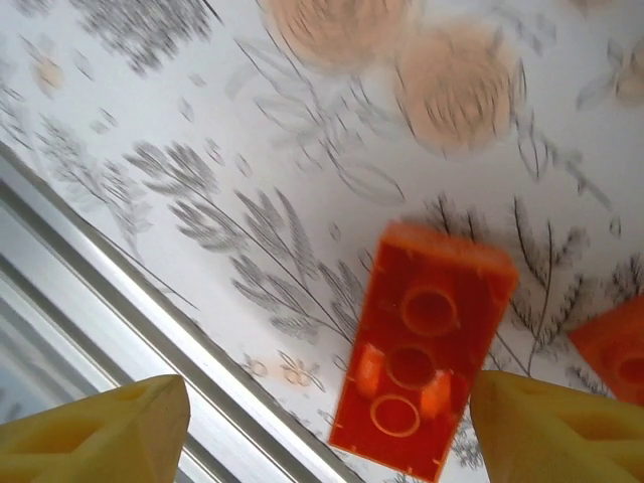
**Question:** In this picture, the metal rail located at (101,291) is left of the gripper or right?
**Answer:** left

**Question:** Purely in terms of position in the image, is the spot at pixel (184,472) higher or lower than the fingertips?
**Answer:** lower

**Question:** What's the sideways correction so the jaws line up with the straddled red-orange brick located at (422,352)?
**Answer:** right: 2.3 cm

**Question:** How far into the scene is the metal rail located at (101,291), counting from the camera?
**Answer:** 15.0 cm

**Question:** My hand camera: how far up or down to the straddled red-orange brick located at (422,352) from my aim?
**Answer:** up: 0.4 cm

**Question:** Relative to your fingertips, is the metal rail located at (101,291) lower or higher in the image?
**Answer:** higher

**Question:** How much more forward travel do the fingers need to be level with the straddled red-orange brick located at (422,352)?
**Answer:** 0.8 cm

